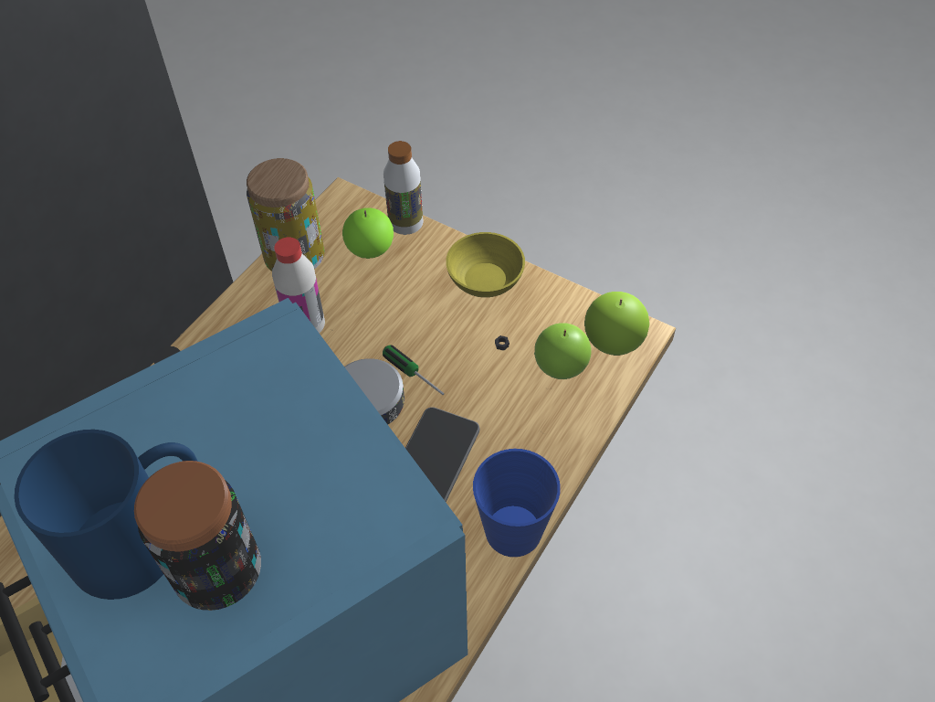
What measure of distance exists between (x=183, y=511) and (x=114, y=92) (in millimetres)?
942

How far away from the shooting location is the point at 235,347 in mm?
864

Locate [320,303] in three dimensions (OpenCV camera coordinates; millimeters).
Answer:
(-183, -60, 1201)

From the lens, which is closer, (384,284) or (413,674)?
(413,674)

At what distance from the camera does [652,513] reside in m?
1.96

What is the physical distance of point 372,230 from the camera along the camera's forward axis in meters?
1.25

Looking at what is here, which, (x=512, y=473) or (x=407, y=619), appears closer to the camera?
(x=407, y=619)

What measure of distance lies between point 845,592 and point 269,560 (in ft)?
4.76

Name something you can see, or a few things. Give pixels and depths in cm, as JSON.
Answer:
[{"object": "bottle", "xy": [297, 281], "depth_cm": 113.3}, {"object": "jar", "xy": [284, 208], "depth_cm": 117.6}]

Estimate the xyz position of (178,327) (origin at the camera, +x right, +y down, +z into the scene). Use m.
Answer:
(-0.530, -0.043, 1.762)

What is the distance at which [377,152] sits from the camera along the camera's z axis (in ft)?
8.55

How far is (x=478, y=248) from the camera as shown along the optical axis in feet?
4.20

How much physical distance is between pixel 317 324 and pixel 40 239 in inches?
18.81

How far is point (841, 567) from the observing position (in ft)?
6.18

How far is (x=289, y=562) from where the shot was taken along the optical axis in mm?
741

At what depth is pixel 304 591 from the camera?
0.73 m

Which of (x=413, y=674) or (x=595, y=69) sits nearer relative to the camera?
(x=413, y=674)

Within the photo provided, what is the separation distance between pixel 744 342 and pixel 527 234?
59.6 centimetres
